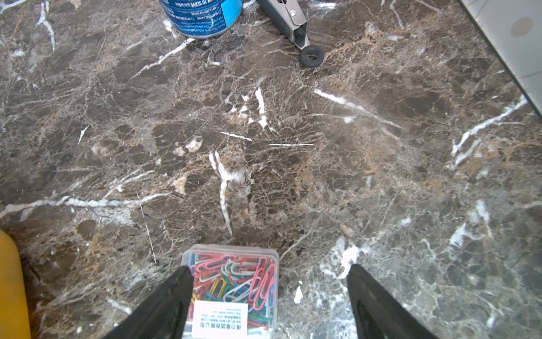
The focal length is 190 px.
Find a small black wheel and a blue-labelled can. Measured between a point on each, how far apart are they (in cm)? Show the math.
Small black wheel: at (311, 55), depth ~ 18.9 cm
Blue-labelled can: at (202, 19), depth ~ 18.2 cm
Difference across the image ~ 11.0 cm
Depth difference = 18.9 - 18.2 = 0.7 cm
Distance = sqrt(difference across the image**2 + depth difference**2) = sqrt(11.0**2 + 0.7**2) = 11.0 cm
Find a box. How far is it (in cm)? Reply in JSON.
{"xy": [232, 310], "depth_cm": 12.3}
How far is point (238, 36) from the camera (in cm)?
20.0
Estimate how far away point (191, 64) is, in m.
0.195
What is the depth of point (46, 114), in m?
0.187
